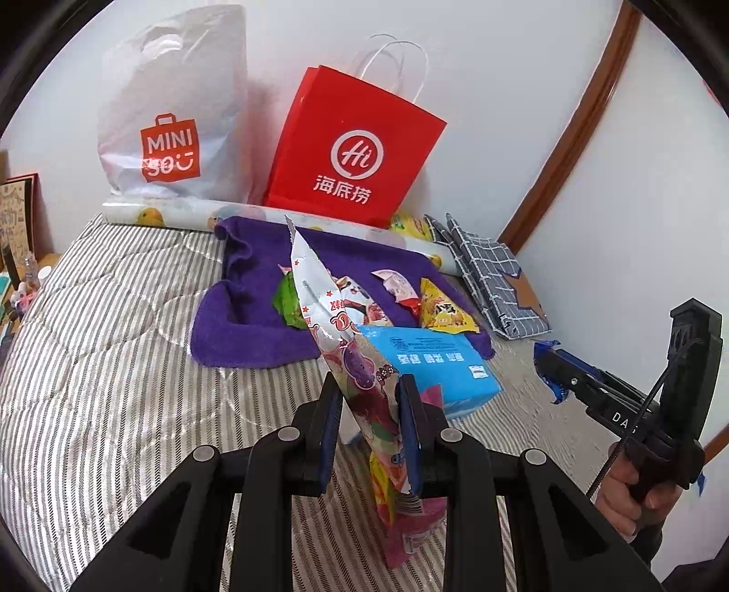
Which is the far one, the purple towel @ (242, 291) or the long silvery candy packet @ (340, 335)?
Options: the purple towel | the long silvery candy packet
the purple towel
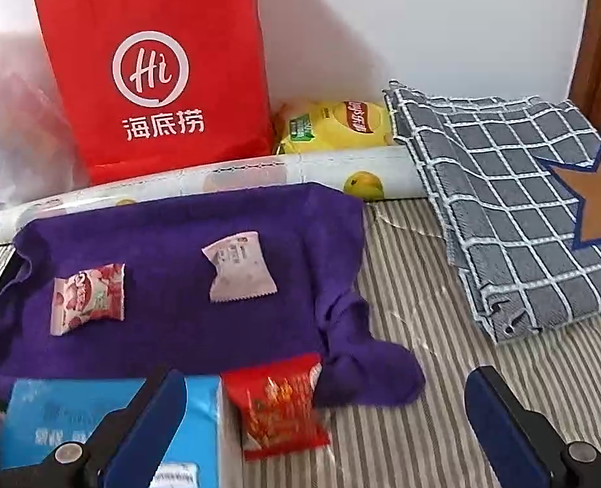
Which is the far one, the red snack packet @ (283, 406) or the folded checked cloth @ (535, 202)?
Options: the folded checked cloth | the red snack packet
the folded checked cloth
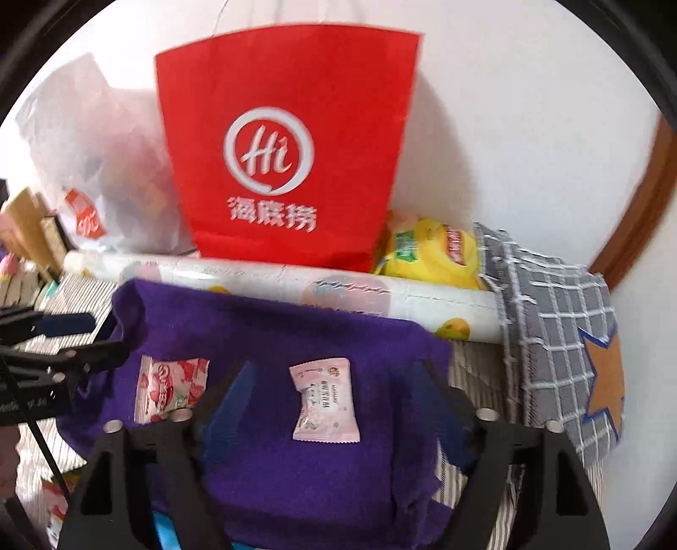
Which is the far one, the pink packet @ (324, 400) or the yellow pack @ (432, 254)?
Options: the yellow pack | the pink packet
the yellow pack
